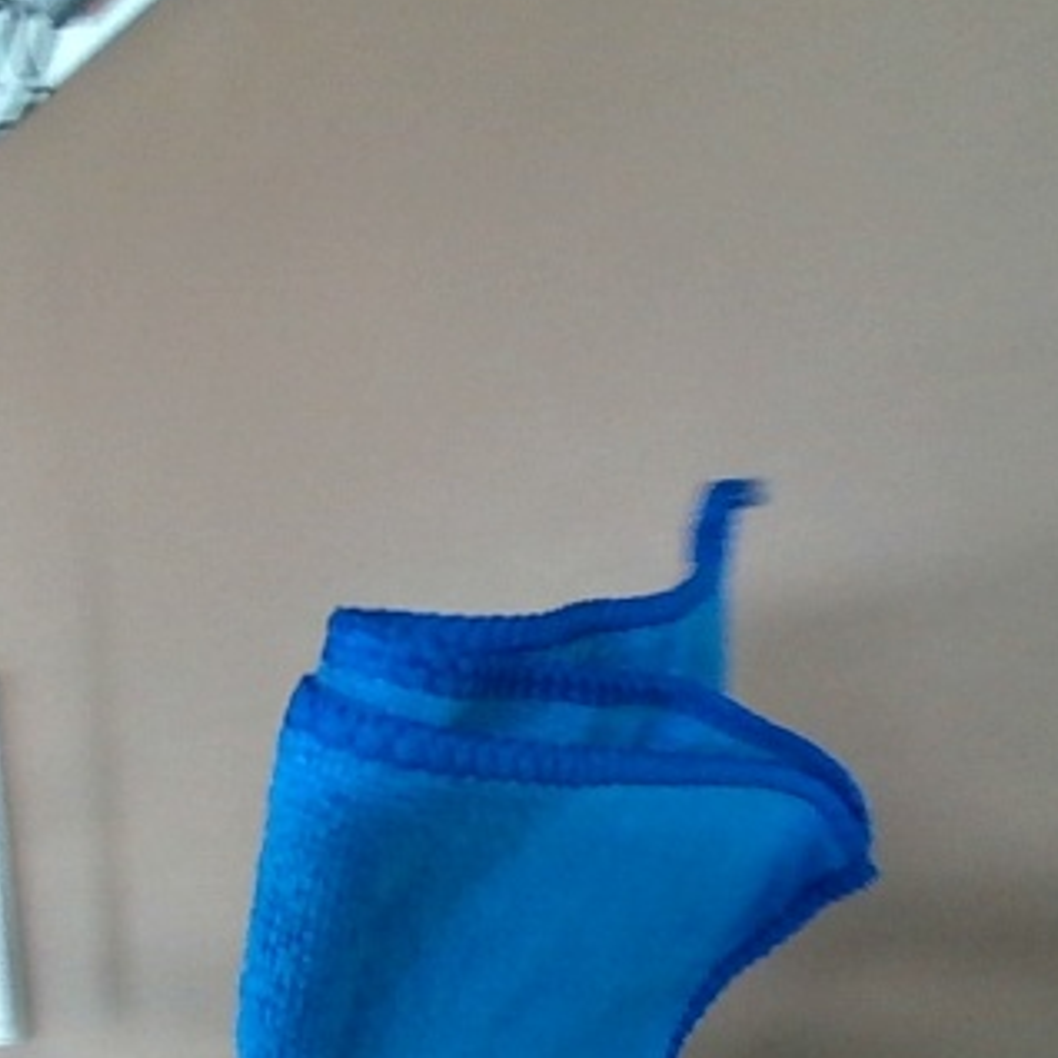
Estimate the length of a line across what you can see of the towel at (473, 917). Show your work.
Real span ≈ 6.7 cm
Edge pixels: (253, 906), (788, 934)
Span in the image = √((788 − 253)² + (934 − 906)²) = 536 px
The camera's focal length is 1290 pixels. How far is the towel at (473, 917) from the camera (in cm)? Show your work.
Depth = focal length × real span / span in the image = 1290 × 6.7 / 536 = 16.1 cm
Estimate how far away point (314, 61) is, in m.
0.58
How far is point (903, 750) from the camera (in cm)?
40.3
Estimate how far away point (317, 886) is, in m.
0.14
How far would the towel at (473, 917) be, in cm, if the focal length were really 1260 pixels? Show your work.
Depth = focal length × real span / span in the image = 1260 × 6.7 / 536 = 15.8 cm
